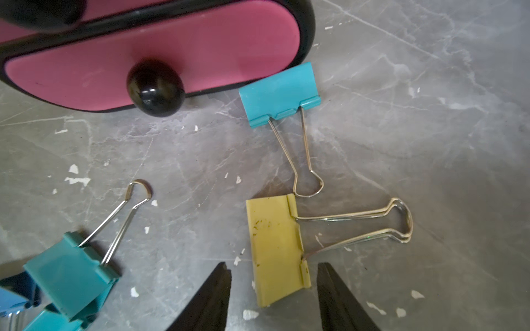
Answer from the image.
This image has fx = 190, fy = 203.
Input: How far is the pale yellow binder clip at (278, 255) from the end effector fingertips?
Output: roughly 0.4 inches
